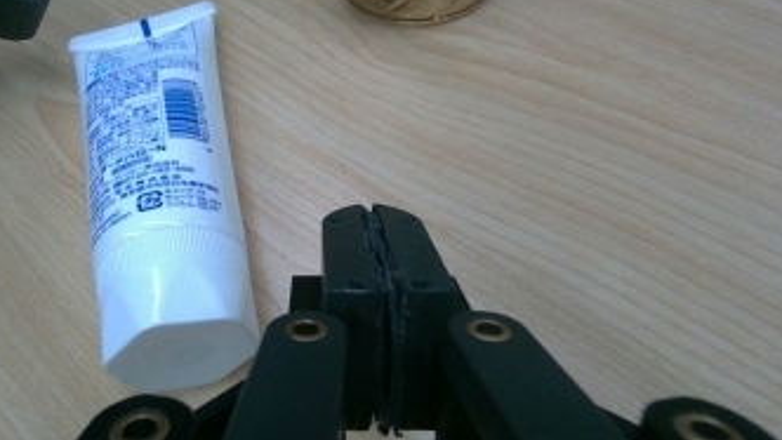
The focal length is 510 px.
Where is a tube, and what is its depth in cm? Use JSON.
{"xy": [170, 264], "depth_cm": 12.5}
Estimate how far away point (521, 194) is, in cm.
16.1
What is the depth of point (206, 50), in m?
0.187
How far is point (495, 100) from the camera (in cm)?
18.2
